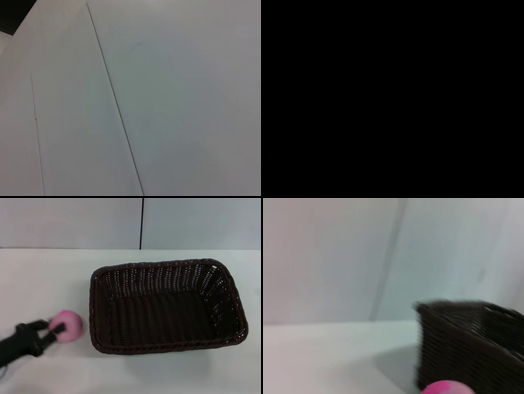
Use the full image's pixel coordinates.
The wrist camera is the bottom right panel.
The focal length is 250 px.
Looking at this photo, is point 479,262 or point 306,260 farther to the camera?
point 479,262

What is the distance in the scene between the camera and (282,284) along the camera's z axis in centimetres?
45.1

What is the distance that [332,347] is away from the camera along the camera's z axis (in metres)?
0.469

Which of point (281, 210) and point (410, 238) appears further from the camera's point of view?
point (410, 238)

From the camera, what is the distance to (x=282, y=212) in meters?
0.403

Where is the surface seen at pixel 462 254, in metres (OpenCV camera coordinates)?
(0.204, -0.120, 0.704)

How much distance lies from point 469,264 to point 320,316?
1.500 ft

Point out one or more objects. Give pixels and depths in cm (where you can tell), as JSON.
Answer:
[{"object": "peach", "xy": [449, 388]}, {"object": "basket", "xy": [467, 349], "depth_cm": 35.4}]

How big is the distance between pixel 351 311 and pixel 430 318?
0.766ft

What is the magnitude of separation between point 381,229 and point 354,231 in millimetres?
62

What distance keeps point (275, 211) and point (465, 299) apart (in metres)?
0.605

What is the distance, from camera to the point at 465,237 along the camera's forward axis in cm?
68.1

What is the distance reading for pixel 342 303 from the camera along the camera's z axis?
54.2 cm

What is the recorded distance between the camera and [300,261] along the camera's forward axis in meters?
0.452

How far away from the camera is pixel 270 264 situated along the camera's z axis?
42.4 cm

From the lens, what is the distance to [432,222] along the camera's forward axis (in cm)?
59.3

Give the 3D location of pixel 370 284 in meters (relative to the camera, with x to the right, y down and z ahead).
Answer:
(-0.045, -0.029, 0.565)
